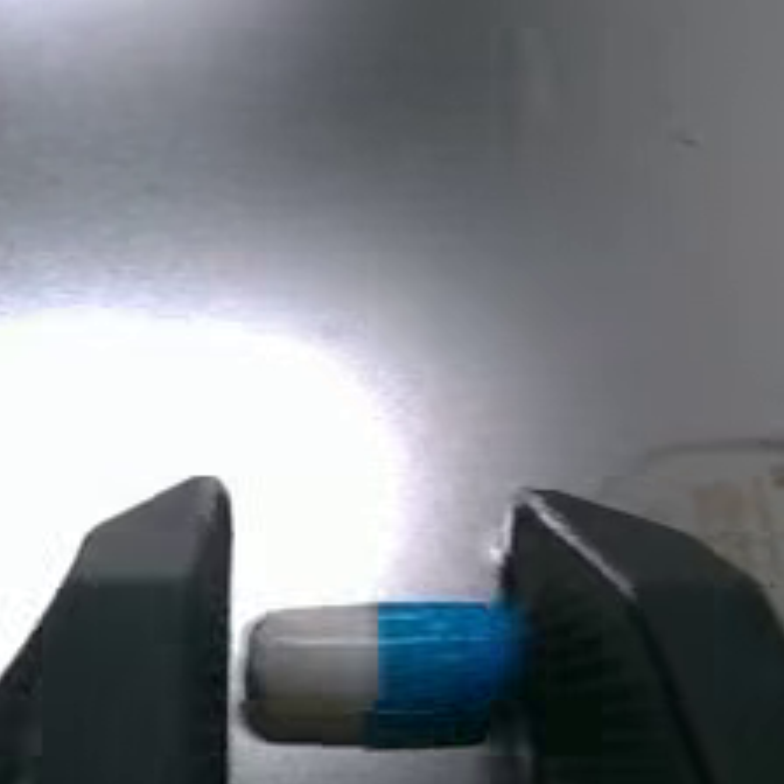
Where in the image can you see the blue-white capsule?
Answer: column 372, row 670
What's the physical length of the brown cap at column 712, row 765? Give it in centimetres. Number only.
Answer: Not in this picture.
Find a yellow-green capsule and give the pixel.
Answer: No yellow-green capsule in this image.
